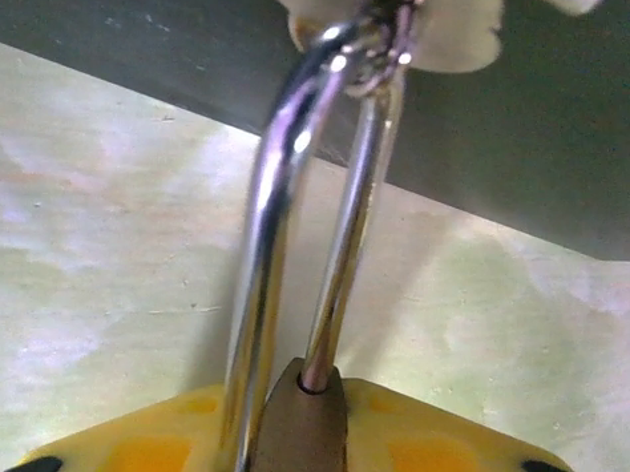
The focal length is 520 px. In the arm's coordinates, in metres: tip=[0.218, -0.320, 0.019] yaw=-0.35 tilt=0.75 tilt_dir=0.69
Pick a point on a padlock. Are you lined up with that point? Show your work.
Padlock: at (302, 451)
Where the gripper would land, going straight down: (287, 374)
Offset right in the image: about -0.009 m (measured in the arm's xy plane; from this camera angle, the point appears right of the landing spot)
Offset up in the image: about -0.004 m
Image right, in the arm's axes = (cos(yaw), sin(yaw)) = (cos(-0.35), sin(-0.35)) = (0.939, -0.343)
Image up, in the arm's axes = (-sin(yaw), cos(yaw)) = (0.343, 0.939)
Move = offset right * image right + offset up * image up = -0.009 * (0.939, -0.343) + (-0.004) * (0.343, 0.939) = (-0.010, -0.001) m
Goal = tip + move = (0.218, -0.320) + (-0.010, -0.001) = (0.208, -0.321) m
Distance to move = sqrt((-0.010)^2 + (-0.001)^2) = 0.010 m
Lined up (within 0.02 m)? 0.010 < 0.02, so yes
